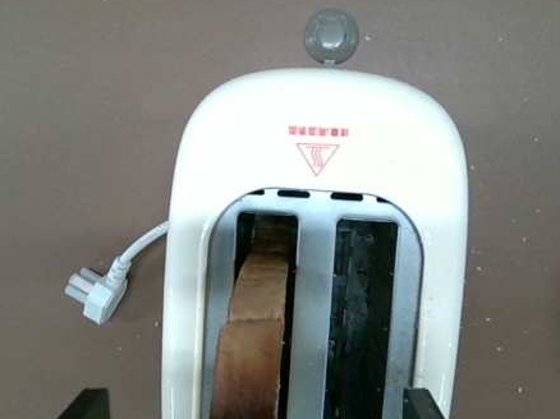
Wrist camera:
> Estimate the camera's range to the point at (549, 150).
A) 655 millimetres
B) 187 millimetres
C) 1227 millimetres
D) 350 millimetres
D
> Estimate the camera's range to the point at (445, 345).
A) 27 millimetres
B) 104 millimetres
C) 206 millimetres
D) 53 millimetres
C
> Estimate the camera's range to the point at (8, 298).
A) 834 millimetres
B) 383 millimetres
B
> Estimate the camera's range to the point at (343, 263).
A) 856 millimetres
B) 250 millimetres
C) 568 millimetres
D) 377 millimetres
B
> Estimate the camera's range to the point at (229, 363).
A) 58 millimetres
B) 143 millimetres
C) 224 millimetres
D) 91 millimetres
B
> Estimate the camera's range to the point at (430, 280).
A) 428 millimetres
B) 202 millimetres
B
